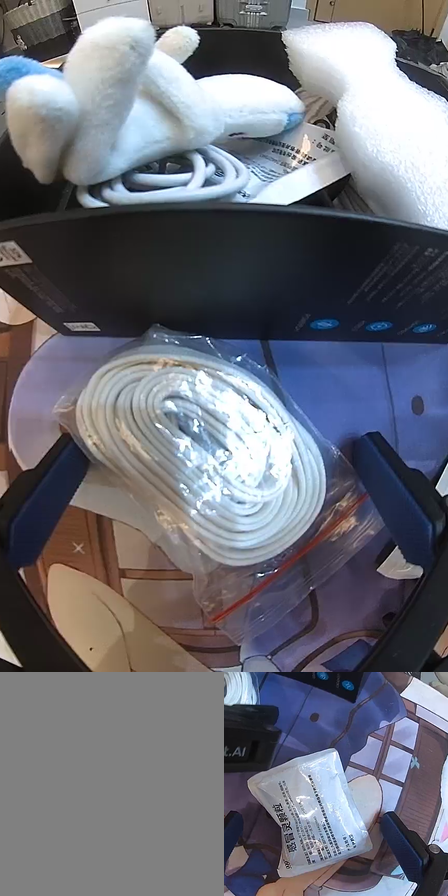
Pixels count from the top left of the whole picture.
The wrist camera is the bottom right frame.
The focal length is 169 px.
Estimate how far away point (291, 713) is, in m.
0.134
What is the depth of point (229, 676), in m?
0.124
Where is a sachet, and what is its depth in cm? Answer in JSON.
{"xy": [312, 818], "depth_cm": 10.8}
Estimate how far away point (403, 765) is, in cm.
12.0
